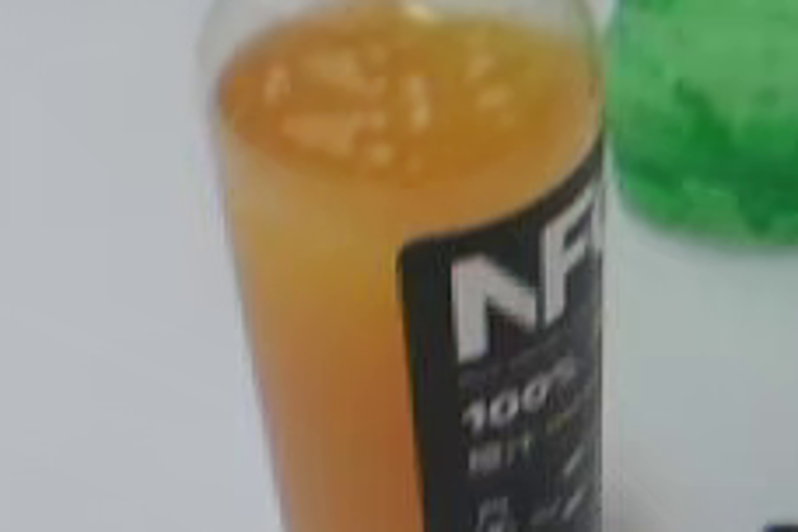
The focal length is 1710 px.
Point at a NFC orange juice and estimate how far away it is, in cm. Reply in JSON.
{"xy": [411, 148], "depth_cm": 21.2}
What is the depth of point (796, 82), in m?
0.333
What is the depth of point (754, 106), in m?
0.339
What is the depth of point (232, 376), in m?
0.351
